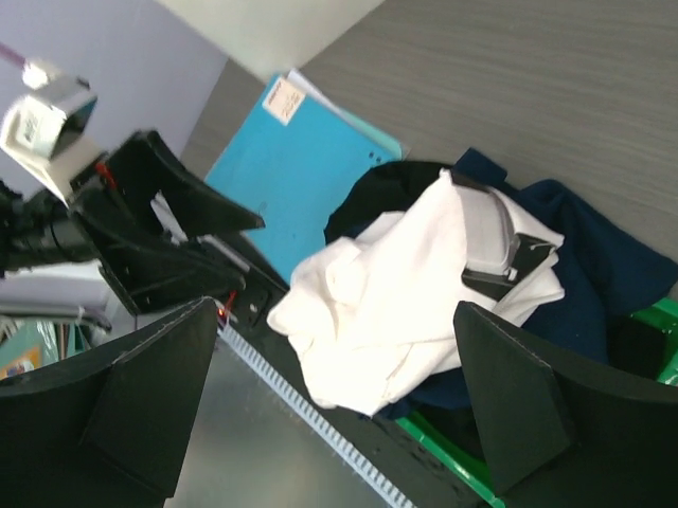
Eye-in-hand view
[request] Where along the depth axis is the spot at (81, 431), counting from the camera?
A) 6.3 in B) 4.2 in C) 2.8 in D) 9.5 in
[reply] C) 2.8 in
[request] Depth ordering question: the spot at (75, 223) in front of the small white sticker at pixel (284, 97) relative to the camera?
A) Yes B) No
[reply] A) Yes
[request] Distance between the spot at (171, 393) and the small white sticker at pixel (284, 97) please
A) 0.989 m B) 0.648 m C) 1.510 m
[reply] B) 0.648 m
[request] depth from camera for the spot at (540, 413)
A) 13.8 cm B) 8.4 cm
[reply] B) 8.4 cm
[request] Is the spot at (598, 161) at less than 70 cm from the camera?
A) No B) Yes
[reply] B) Yes
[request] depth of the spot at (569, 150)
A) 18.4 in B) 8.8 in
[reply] A) 18.4 in
